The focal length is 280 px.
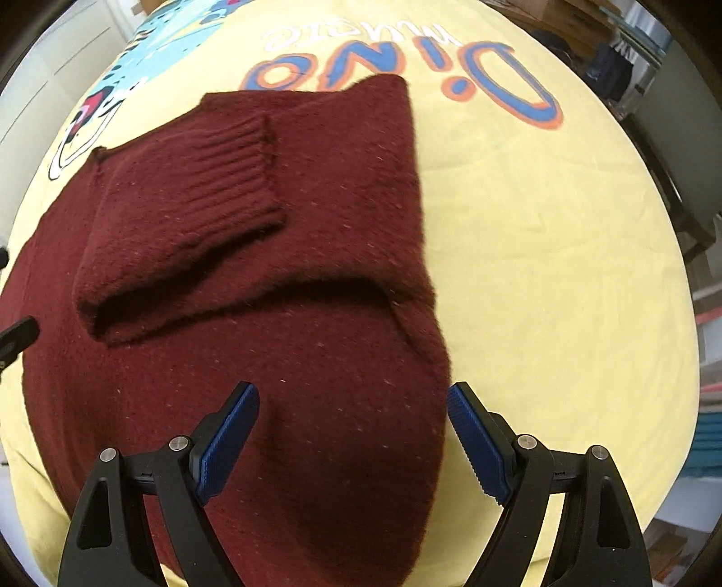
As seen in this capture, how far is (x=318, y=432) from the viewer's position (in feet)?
0.45

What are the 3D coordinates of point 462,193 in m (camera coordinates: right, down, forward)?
(0.073, -0.080, 0.171)

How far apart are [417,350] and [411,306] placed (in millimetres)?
23

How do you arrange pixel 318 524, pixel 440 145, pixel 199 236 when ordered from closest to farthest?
pixel 318 524, pixel 199 236, pixel 440 145

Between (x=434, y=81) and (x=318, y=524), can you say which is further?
(x=434, y=81)

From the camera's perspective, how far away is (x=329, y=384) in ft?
0.47

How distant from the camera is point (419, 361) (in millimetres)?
142

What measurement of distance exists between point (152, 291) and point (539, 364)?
253 mm

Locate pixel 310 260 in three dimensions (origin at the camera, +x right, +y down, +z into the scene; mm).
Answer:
(-24, -25, 143)

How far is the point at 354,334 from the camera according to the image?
14.8 centimetres

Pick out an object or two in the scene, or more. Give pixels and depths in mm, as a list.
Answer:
- sweater (280, 325): 151 mm
- yellow sheet (541, 252): 160 mm

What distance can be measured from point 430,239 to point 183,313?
0.16m

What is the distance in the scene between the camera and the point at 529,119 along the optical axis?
18.7 centimetres

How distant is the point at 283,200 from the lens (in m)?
0.15

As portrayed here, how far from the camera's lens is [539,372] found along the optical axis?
145mm

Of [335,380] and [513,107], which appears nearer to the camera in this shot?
[335,380]

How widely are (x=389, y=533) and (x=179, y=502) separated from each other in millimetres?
127

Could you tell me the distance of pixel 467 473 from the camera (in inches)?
5.34
